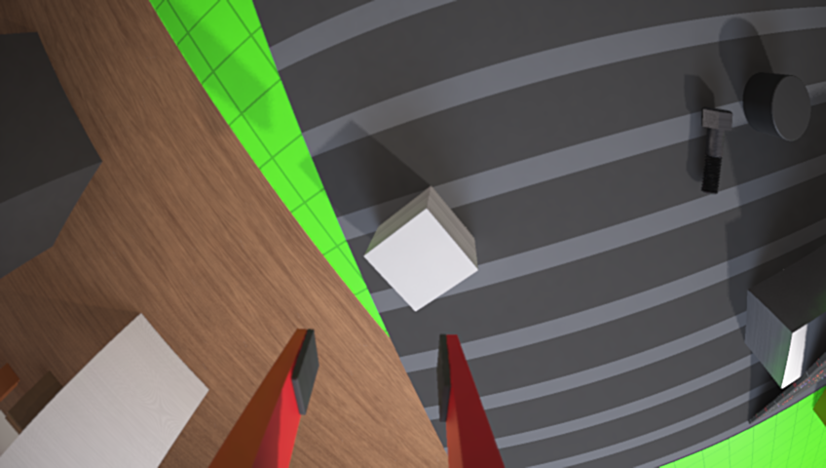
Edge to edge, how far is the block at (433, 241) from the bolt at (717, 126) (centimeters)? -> Roughly 12.2 centimetres.
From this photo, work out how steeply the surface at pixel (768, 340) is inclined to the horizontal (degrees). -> Roughly 90°.
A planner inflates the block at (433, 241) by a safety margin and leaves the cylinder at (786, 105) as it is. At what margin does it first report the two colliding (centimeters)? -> Roughly 16.3 centimetres.
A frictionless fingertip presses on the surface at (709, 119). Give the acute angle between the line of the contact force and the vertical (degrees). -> Roughly 60°.
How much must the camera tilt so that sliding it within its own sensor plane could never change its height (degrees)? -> Roughly 23°.
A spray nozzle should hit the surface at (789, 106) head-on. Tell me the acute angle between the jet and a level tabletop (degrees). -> Roughly 90°.
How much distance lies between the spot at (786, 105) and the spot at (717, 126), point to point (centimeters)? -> Roughly 4.4 centimetres.
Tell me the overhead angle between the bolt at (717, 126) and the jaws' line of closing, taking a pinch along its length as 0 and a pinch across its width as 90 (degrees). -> Roughly 84°.
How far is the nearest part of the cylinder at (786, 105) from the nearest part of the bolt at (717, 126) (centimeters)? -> Roughly 1.6 centimetres.
